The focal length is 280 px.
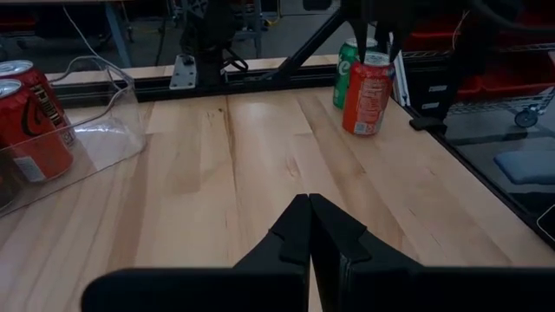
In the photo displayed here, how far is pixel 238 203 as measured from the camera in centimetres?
35.6

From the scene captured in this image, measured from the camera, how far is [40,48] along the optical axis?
10.156 feet

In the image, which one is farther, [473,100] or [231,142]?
[473,100]

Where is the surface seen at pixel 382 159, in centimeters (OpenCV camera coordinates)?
(15.7, 0.1, 42.5)

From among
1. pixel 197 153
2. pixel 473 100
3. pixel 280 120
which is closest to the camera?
pixel 197 153

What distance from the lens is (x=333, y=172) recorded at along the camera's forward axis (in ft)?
1.319

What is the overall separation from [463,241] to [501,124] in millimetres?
2335

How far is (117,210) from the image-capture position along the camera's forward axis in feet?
1.136

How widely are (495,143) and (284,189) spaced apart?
7.031 feet

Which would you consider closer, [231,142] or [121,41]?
[231,142]

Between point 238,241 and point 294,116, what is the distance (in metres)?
0.275

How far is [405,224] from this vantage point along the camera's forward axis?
331 millimetres

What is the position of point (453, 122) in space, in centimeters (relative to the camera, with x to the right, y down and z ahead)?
(131.3, -27.3, 210.8)

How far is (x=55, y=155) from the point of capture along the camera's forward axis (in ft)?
1.144

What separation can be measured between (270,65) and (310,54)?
0.151 meters

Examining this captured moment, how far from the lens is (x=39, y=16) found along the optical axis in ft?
7.319

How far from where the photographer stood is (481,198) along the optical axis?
1.191ft
